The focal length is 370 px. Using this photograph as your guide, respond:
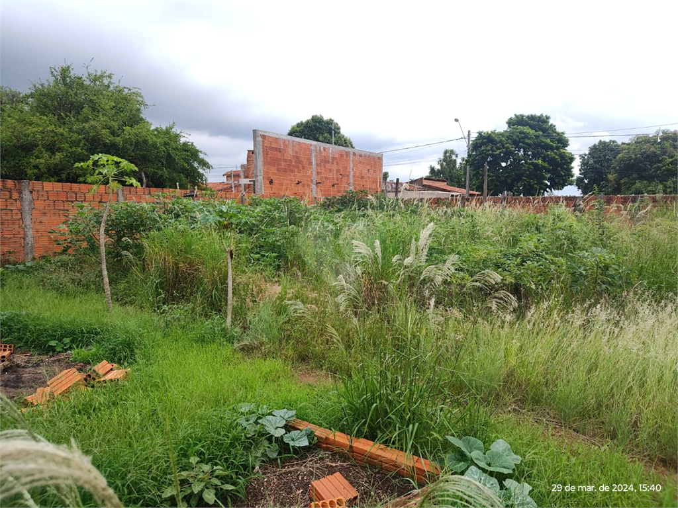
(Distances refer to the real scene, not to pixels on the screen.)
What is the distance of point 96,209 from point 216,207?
76.4 inches

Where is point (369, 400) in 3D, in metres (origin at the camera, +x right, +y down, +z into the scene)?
(0.15, 0.74, 1.86)

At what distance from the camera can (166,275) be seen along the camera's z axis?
14.7ft

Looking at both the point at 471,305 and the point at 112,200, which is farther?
the point at 112,200

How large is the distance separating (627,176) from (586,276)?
29519 millimetres

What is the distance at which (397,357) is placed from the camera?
1.98 meters

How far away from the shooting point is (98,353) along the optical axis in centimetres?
297

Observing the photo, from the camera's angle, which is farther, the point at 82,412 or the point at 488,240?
the point at 488,240

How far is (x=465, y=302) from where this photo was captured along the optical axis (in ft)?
11.9

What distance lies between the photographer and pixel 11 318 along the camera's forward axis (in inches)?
139

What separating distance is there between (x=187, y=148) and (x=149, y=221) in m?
15.4

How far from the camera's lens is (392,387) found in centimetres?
183

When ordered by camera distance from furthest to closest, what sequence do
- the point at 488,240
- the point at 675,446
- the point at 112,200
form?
the point at 112,200 → the point at 488,240 → the point at 675,446

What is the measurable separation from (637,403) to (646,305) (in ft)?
4.73

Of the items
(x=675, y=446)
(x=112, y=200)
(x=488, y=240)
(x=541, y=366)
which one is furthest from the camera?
(x=112, y=200)

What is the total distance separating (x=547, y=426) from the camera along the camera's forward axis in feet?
6.84

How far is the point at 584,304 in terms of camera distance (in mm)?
3541

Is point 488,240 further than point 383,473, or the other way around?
point 488,240

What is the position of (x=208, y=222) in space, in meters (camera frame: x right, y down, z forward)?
(-1.70, -0.41, 4.81)

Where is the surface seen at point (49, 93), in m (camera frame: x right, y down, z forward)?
(-12.06, -6.70, 15.38)

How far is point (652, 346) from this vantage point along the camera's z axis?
2451mm

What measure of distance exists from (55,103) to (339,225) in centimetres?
1605

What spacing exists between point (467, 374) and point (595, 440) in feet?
2.23
